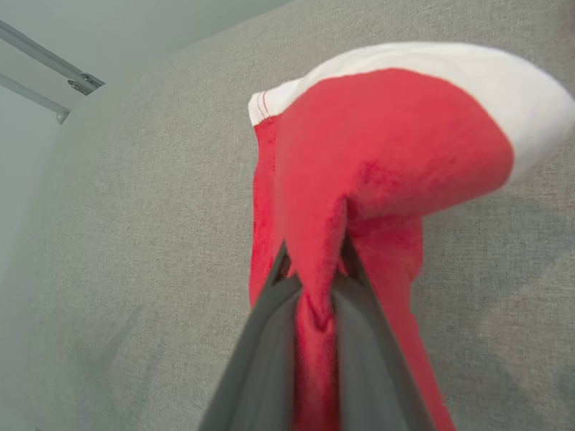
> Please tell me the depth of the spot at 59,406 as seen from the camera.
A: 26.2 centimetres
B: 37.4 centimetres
B
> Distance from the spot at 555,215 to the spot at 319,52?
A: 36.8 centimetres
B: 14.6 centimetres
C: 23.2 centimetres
C
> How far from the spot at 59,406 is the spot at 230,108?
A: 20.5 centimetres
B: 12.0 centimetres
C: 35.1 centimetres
C
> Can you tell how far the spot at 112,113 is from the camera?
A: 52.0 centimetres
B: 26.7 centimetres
A
